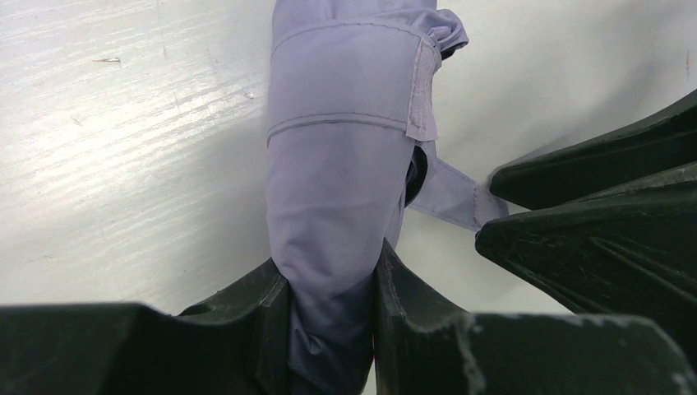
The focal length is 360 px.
Find the distance between pixel (461, 243) and the camera. Use m.
about 0.183m
How far away from the viewer does pixel (531, 131) sit? Use m.
about 0.186m
Guess how far pixel (532, 32) is from the lens. Use m.
about 0.176m
